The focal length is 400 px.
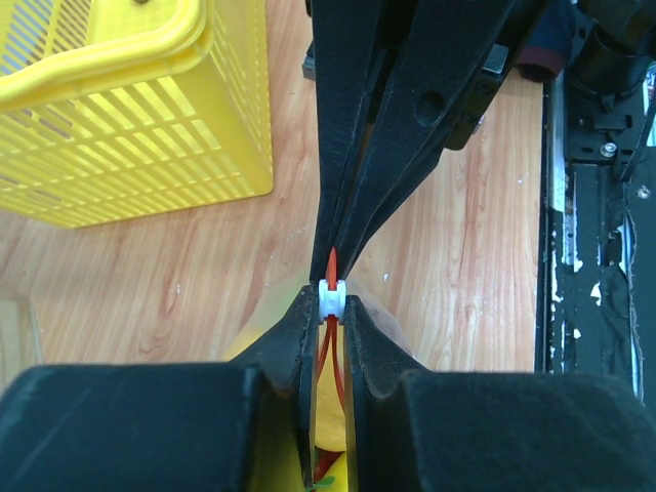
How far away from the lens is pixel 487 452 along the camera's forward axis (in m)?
0.031

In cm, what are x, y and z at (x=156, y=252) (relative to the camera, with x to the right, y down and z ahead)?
(-19.8, 0.3, 44.3)

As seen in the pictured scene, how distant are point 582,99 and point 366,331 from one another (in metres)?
0.428

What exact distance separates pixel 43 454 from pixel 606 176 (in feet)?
1.517

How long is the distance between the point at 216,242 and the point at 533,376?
1.395ft

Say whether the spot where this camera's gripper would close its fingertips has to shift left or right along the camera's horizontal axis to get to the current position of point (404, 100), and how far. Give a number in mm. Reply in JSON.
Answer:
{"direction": "right", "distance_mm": 21}

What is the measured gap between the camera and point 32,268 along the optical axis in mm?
464

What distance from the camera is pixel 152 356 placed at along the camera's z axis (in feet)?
1.327

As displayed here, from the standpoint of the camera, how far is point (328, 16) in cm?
10.5

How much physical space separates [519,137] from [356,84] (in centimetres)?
35.8

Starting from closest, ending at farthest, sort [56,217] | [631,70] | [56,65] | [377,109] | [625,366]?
[377,109] < [56,65] < [625,366] < [631,70] < [56,217]

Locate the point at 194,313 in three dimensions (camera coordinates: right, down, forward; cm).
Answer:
(-14.4, 6.5, 41.2)

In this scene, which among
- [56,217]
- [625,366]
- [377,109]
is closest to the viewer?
[377,109]

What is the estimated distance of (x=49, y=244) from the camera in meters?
0.471

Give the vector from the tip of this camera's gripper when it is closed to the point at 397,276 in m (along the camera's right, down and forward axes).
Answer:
(0.062, 0.007, 0.239)

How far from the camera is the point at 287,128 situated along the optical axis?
46.6cm

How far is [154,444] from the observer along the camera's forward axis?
0.031 metres

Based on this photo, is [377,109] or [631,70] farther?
[631,70]

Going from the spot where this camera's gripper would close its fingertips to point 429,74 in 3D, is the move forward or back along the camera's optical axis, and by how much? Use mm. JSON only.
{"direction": "back", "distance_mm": 43}

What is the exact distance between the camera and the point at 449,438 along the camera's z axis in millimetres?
31

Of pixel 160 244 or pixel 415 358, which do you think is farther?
pixel 160 244

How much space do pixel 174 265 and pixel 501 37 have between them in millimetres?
389

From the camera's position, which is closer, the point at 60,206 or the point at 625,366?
the point at 625,366

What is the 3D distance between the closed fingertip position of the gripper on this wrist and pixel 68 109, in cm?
22.2

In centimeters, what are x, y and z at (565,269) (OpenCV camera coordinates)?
(21.2, 1.8, 36.4)

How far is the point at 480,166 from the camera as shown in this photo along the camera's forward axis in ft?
1.346

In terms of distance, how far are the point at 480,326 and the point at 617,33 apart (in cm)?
26.6
